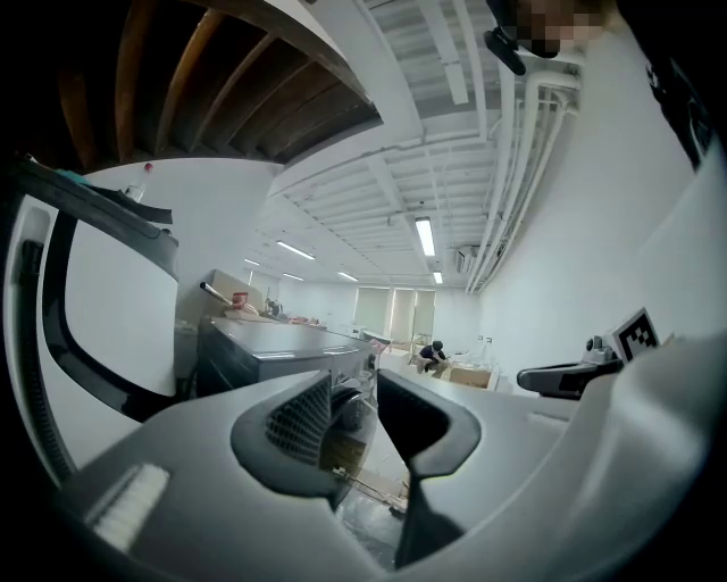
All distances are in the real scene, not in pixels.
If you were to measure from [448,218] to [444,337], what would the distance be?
3.40 m

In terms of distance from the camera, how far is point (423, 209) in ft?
7.62

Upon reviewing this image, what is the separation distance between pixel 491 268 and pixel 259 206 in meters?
4.35

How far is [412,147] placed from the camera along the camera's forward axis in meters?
1.13

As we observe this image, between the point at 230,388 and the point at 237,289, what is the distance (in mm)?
1377

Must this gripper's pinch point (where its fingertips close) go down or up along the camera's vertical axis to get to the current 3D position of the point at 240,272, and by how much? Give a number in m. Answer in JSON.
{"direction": "up", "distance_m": 0.222}

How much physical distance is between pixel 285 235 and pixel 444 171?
3574mm

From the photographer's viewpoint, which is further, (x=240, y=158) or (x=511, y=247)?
(x=511, y=247)

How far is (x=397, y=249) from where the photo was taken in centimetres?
394.2

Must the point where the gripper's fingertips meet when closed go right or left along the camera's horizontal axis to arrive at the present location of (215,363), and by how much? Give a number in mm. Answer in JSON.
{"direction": "left", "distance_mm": 428}

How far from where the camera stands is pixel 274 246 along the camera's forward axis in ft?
13.46

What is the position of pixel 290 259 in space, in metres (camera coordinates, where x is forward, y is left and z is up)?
(4.670, 1.942, 0.831)

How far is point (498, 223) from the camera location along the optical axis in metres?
1.79

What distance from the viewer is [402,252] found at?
408.7cm

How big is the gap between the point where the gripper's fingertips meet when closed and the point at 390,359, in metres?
3.56

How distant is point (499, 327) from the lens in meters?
2.62

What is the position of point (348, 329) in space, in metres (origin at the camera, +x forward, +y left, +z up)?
(5.245, 0.316, -1.259)

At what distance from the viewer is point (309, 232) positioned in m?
3.60

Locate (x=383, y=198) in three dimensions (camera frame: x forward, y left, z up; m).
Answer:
(2.283, -0.361, 1.303)

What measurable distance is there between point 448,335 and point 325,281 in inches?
162.26

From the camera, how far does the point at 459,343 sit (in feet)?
14.04

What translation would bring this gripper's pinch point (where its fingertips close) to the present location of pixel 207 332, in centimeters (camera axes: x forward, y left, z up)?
(35.6, 52.5, -9.7)

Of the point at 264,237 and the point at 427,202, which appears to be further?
the point at 264,237

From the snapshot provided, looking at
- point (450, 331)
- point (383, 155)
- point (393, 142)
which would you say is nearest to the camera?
point (393, 142)

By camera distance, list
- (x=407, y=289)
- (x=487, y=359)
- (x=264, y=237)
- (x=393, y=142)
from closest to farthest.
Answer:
(x=393, y=142)
(x=487, y=359)
(x=264, y=237)
(x=407, y=289)

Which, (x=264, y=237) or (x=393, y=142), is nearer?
(x=393, y=142)

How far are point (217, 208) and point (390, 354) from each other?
352.5 cm
